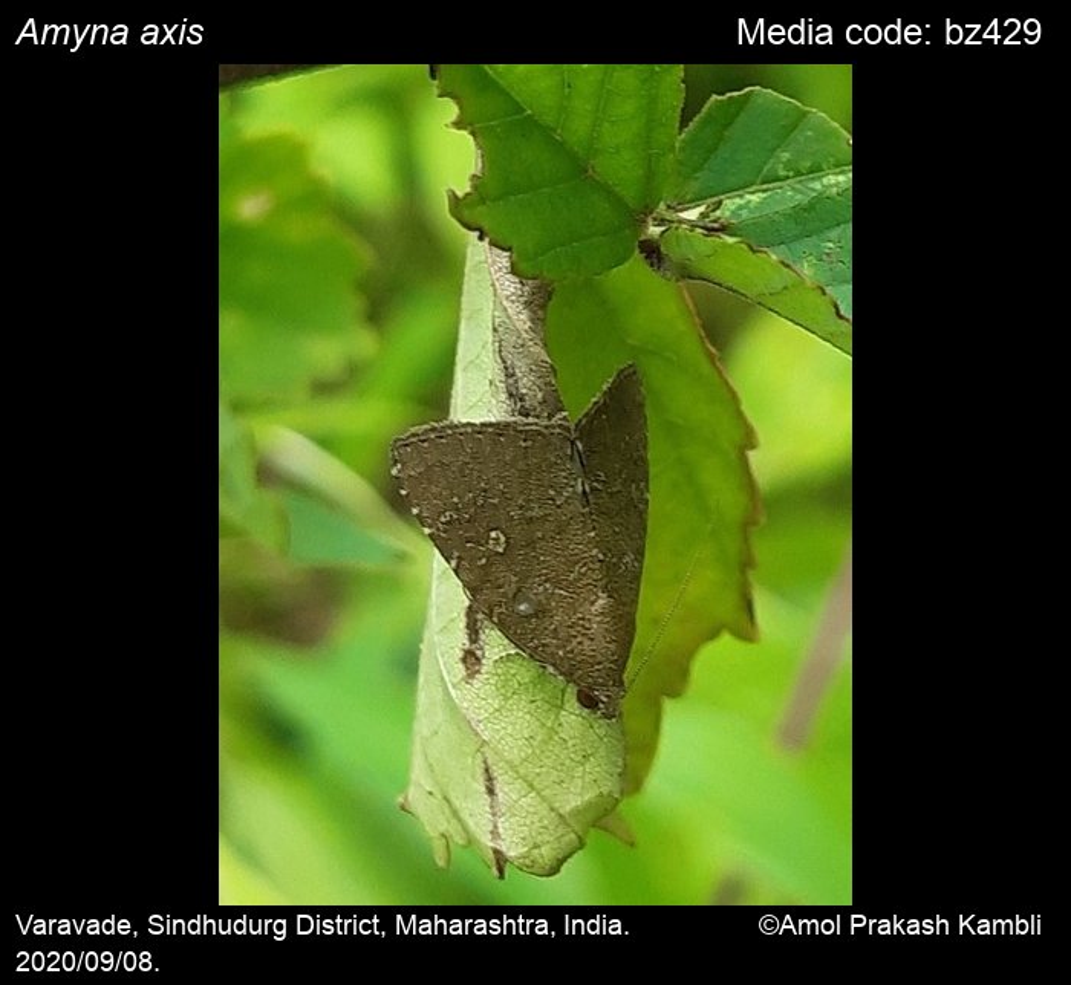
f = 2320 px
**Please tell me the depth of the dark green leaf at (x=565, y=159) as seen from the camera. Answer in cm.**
7.7 centimeters

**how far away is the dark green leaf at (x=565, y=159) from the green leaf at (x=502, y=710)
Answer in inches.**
0.8 inches

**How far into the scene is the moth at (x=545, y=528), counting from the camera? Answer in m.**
0.081 meters

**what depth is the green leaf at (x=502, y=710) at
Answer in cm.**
8.3 centimeters

